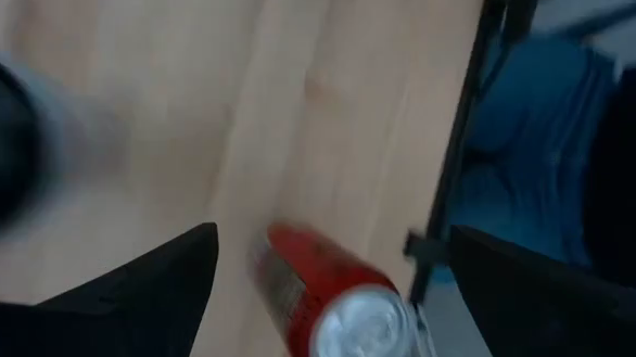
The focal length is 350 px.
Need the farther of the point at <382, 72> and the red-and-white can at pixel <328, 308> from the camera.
point at <382, 72>
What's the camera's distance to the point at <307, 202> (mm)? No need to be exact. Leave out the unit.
286
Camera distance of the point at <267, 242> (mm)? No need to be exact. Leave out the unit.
256
